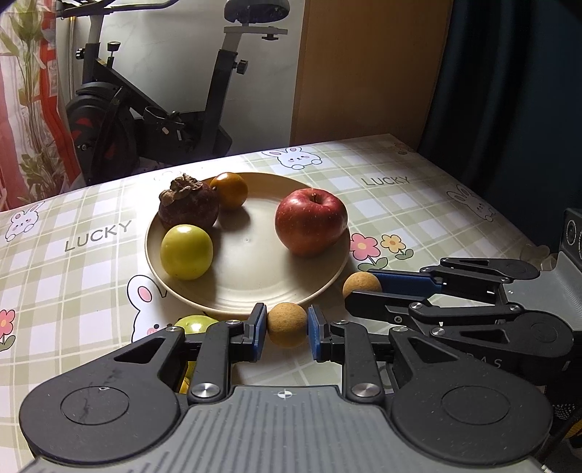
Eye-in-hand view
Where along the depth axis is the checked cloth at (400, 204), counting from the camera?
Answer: About 35.1 centimetres
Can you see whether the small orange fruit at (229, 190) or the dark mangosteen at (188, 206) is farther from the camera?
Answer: The small orange fruit
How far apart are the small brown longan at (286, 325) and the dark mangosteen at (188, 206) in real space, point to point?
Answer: About 14.8 centimetres
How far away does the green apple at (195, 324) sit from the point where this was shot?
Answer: About 16.5 centimetres
